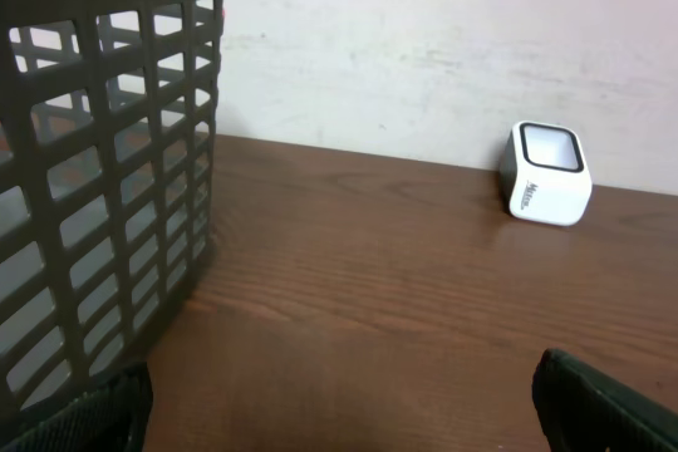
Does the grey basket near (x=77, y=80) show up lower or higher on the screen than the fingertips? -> In the shot, the grey basket near (x=77, y=80) appears higher than the fingertips.
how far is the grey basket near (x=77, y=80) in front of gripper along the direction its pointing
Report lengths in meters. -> About 0.074 meters.
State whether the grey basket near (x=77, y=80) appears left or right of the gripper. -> I'm going with left.
